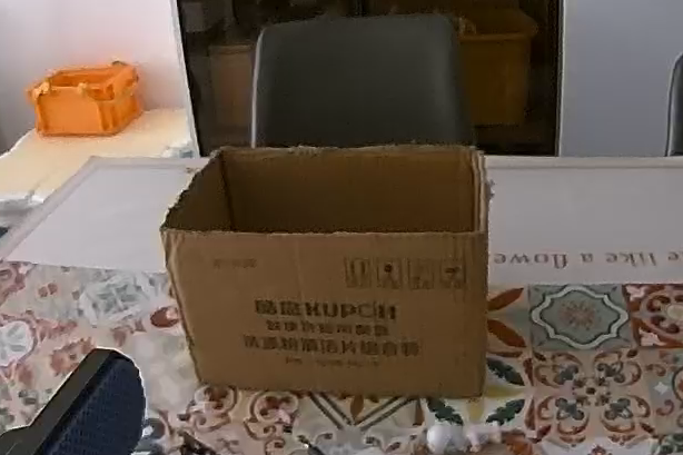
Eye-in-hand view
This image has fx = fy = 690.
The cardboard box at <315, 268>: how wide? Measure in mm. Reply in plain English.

227 mm

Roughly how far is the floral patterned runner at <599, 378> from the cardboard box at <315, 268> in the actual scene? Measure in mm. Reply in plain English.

approx 245 mm

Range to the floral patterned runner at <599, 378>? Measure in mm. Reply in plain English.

520 mm, roughly.

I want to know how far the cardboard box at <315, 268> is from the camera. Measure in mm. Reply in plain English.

Roughly 458 mm from the viewpoint.

